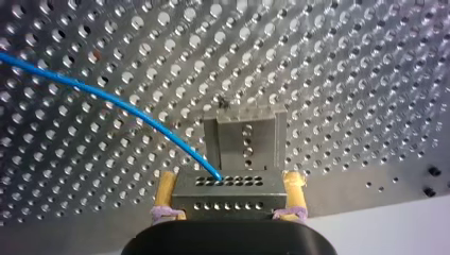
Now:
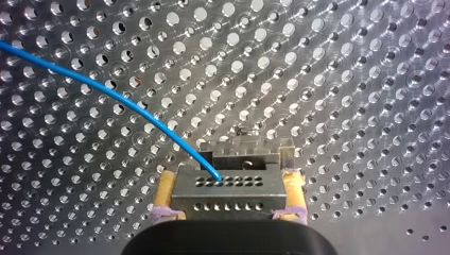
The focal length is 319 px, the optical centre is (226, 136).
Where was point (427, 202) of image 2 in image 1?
[383, 158]
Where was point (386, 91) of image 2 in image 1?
[353, 60]
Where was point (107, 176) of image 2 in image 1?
[93, 149]
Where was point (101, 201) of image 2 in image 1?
[87, 173]
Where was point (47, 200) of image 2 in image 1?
[30, 175]
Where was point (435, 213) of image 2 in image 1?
[390, 167]
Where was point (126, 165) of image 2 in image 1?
[112, 136]
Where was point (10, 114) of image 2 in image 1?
out of view
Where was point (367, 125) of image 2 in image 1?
[335, 92]
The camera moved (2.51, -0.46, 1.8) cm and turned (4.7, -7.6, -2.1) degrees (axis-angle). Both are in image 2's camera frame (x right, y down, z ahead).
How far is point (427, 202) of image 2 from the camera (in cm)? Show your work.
In image 1: (383, 158)
Lens distortion: small
Corrected for the turn = (383, 158) rotated by (-4.7, 7.6, 2.1) degrees = (440, 194)
Shift in x = 440 - 427 = 13 px
Pixels from centre = 440 - 226 = 214 px
Depth = (focal length * move right - pixels from centre * move ahead) / shift = (319 * 2.51 - 214 * 1.8) / 13 = (800.69 - 385.2) / 13 = 415.49 / 13 = 32.0 cm
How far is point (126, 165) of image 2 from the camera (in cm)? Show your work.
In image 1: (112, 136)
Lens distortion: small
Corrected for the turn = (112, 136) rotated by (-4.7, 7.6, 2.1) degrees = (157, 158)
Shift in x = 157 - 126 = 31 px
Pixels from centre = 157 - 226 = -69 px
Depth = (focal length * move right - pixels from centre * move ahead) / shift = (319 * 2.51 - (-69) * 1.8) / 31 = (800.69 - (-124.2)) / 31 = 924.89 / 31 = 29.8 cm
